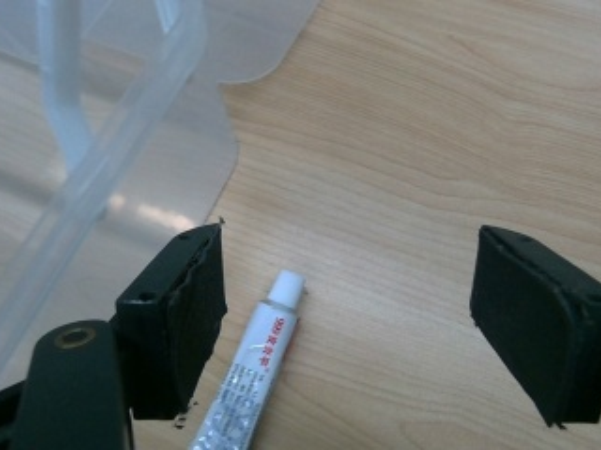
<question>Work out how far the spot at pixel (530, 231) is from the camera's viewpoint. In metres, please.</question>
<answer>The spot at pixel (530, 231) appears at a camera distance of 0.212 metres.</answer>
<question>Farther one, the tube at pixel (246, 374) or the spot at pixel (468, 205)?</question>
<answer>Comparing the spot at pixel (468, 205) and the tube at pixel (246, 374), the more distant object is the spot at pixel (468, 205).</answer>
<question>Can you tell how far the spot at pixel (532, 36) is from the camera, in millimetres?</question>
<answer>The range from the camera to the spot at pixel (532, 36) is 253 millimetres.</answer>
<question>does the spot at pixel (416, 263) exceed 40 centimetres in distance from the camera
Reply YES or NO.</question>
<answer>NO</answer>
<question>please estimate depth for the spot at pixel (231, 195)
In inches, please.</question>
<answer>The spot at pixel (231, 195) has a depth from the camera of 9.0 inches.</answer>
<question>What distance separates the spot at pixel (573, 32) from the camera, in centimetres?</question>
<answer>The spot at pixel (573, 32) has a depth from the camera of 25.2 centimetres.</answer>
